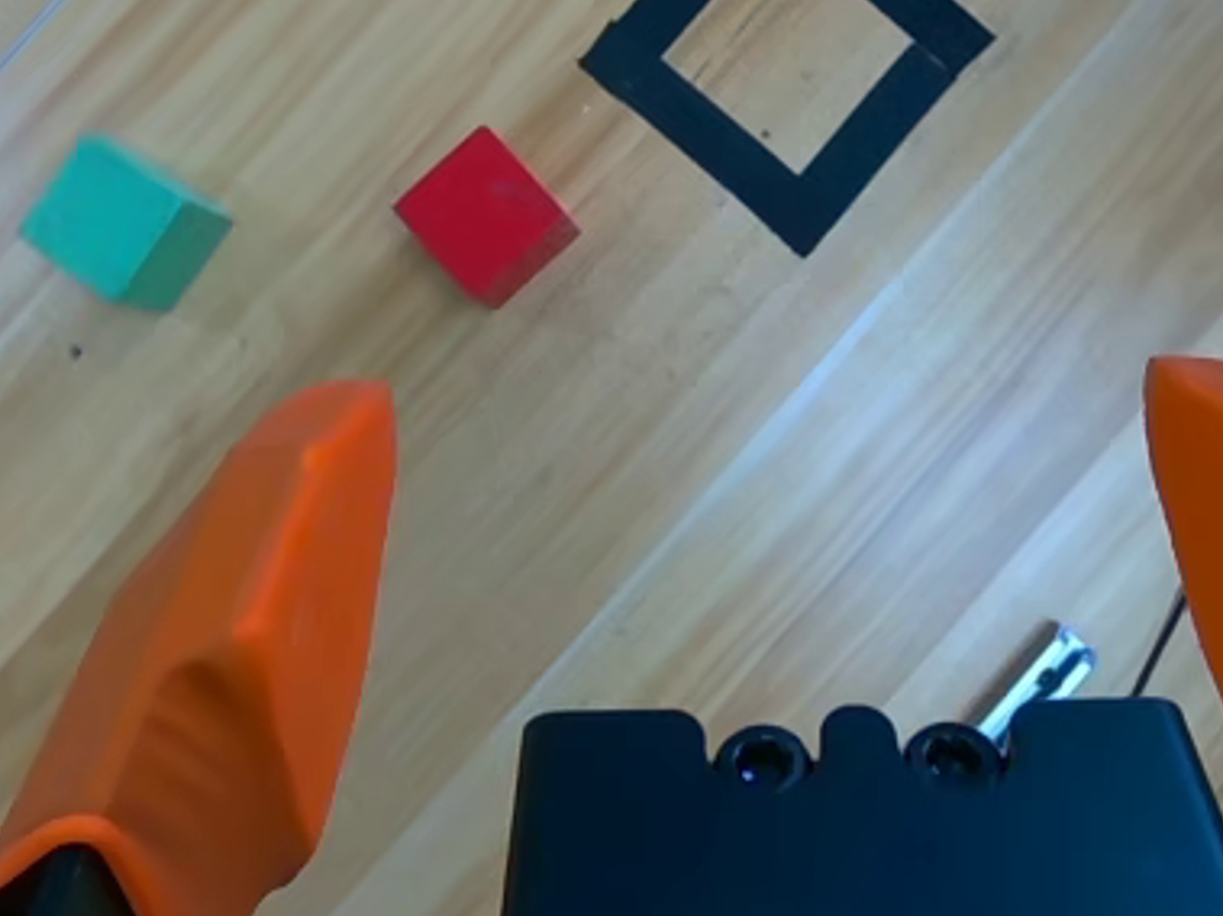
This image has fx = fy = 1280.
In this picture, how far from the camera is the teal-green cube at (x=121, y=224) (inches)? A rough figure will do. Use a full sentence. Seen from the camera, the teal-green cube at (x=121, y=224) lies at a depth of 16 inches.
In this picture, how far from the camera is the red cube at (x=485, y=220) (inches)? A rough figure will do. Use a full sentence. Seen from the camera, the red cube at (x=485, y=220) lies at a depth of 16 inches.
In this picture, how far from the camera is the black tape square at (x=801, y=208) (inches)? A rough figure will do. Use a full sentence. Seen from the camera, the black tape square at (x=801, y=208) lies at a depth of 17 inches.
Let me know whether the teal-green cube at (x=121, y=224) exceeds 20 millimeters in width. Yes.
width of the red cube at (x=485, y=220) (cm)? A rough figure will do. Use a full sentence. The breadth of the red cube at (x=485, y=220) is about 5 centimeters.
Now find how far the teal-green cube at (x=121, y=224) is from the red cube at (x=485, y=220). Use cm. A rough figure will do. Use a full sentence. The Euclidean distance from the red cube at (x=485, y=220) to the teal-green cube at (x=121, y=224) measures 11 centimeters.
